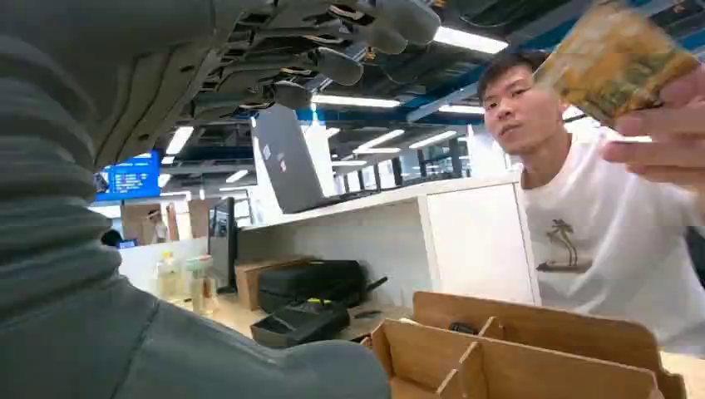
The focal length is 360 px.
Can you tell me whether the point at x=362, y=300 or the point at x=389, y=353 is closer to the camera?
[a] the point at x=389, y=353 [b] the point at x=362, y=300

a

